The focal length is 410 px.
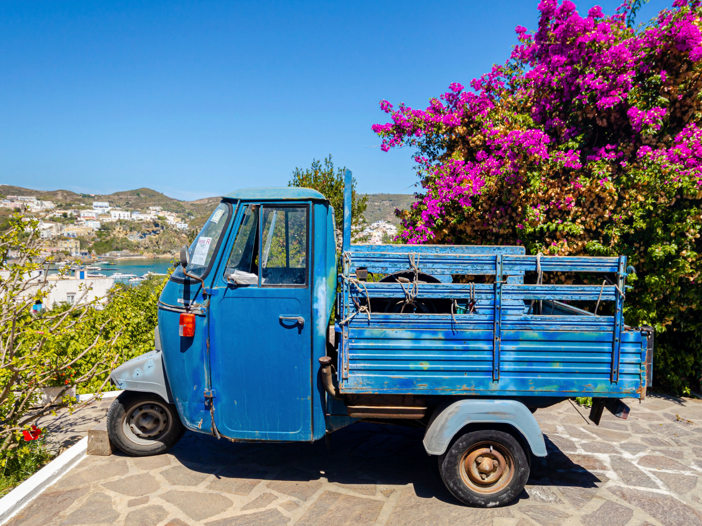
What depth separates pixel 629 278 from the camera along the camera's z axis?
224 inches

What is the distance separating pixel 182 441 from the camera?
4465 millimetres

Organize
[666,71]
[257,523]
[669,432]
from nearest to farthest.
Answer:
[257,523] → [669,432] → [666,71]

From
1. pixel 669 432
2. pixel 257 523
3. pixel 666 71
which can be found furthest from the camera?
pixel 666 71

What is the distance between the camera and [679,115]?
612 cm

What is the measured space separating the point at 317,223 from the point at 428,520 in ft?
8.07

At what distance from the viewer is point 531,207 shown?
20.5ft

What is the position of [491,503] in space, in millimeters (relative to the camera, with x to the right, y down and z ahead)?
(1120, 1917, 3301)

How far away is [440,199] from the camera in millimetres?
7137

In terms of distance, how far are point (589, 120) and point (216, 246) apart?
6.38m

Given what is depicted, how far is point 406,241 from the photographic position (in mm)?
7547

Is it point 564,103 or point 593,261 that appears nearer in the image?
point 593,261

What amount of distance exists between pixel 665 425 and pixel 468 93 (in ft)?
19.1

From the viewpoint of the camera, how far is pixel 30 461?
12.4 feet

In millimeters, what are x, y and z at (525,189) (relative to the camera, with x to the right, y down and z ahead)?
(2660, -1122, 6336)

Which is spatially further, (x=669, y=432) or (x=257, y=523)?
(x=669, y=432)

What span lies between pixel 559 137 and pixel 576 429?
14.9ft

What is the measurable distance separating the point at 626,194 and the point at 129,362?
665cm

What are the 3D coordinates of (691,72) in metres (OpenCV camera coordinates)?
(4.80, -2.68, 5.84)

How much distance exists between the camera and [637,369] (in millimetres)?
3078

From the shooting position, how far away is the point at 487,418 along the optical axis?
320cm

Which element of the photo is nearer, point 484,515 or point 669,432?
point 484,515

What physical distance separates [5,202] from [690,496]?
703 cm
